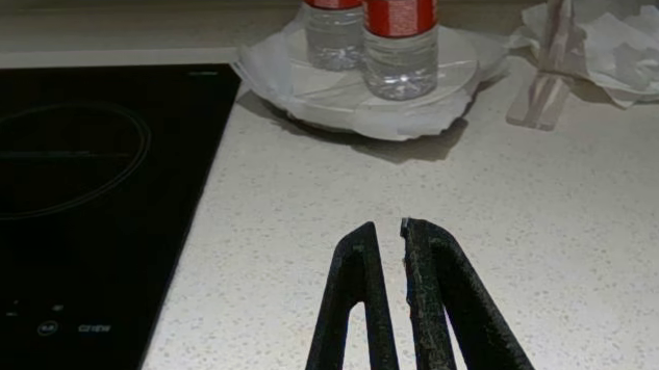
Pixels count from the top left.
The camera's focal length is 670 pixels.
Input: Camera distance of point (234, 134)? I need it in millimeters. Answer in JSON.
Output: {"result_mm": 621}
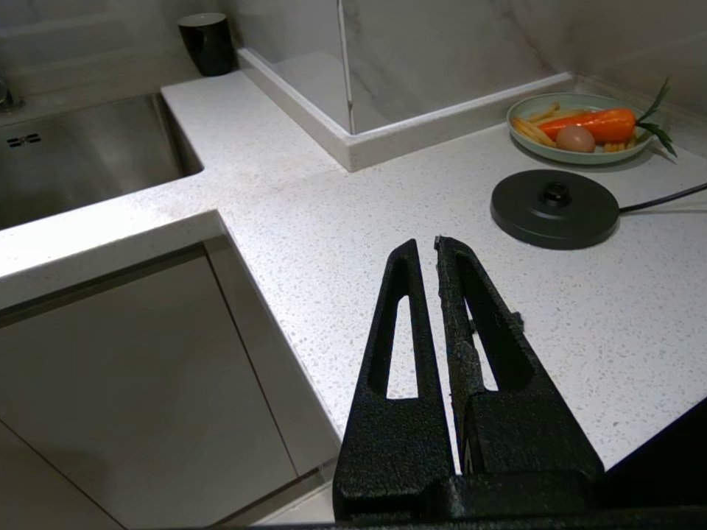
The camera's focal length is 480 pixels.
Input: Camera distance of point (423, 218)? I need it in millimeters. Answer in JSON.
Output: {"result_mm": 529}
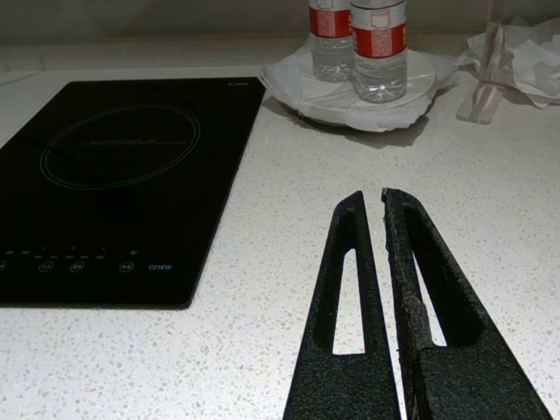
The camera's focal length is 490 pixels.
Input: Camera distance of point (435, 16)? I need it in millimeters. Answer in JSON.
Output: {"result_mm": 710}
